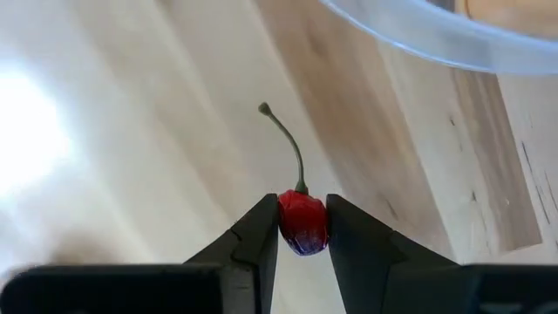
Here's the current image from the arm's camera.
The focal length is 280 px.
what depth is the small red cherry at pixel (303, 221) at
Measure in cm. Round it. 9 centimetres.
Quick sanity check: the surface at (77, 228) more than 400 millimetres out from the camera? No.
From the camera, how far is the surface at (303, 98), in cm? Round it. 14 centimetres.
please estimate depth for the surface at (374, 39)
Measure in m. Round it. 0.13 metres.
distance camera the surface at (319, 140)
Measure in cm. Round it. 15 centimetres.
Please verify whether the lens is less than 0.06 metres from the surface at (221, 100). No.
